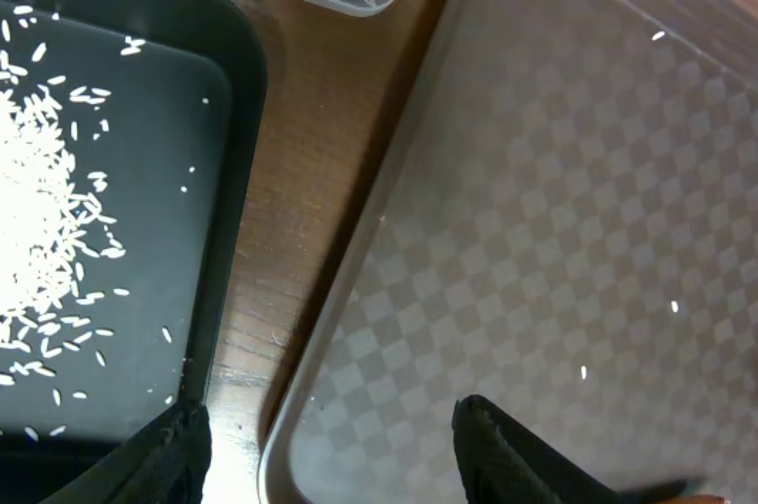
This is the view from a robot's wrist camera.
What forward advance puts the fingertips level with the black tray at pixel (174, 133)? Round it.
Something like 11 cm.
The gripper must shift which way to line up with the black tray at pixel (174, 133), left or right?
It's left for the black tray at pixel (174, 133).
